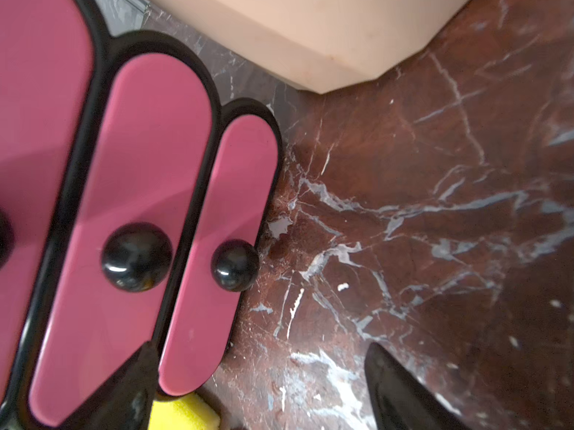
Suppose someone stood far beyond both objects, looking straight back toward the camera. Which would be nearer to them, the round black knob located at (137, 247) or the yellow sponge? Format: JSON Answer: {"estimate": "the yellow sponge"}
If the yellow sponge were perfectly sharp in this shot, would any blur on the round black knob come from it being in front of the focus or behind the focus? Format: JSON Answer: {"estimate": "in front of the focus"}
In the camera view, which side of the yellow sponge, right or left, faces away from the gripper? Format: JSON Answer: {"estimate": "left"}
